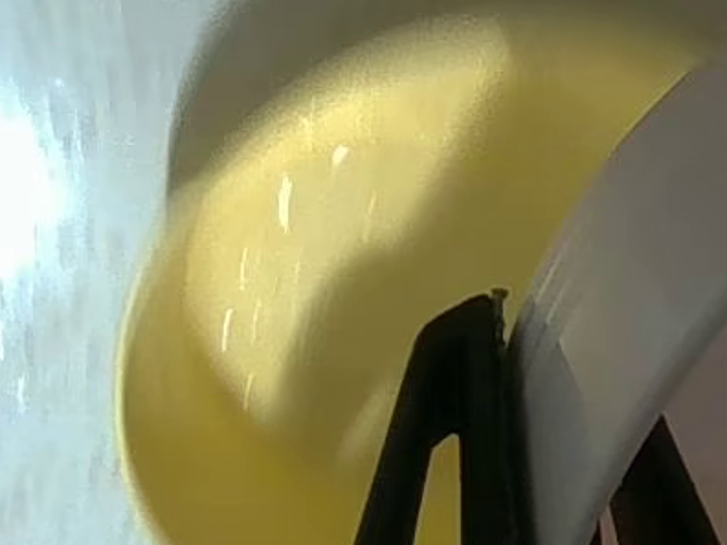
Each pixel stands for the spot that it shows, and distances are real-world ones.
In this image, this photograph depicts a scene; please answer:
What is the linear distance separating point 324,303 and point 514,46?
0.058 m

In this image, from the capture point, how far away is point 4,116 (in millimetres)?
207

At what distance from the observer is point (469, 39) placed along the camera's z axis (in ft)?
0.700

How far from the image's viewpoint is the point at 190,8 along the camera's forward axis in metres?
0.206

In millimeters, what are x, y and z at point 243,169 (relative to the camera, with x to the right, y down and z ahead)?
(-21, -18, 215)

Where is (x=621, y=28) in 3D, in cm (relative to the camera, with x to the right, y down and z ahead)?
(4.6, -4.3, 21.8)

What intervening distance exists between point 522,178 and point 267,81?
0.050 metres

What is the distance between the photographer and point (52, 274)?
8.53 inches

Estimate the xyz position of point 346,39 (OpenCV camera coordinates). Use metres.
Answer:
(-0.003, -0.040, 0.212)

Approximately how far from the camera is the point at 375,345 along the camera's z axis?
0.230m

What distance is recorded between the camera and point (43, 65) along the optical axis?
8.08 inches

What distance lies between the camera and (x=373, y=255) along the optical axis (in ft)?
0.737

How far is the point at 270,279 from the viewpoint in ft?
0.732

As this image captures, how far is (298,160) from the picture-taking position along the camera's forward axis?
0.710ft
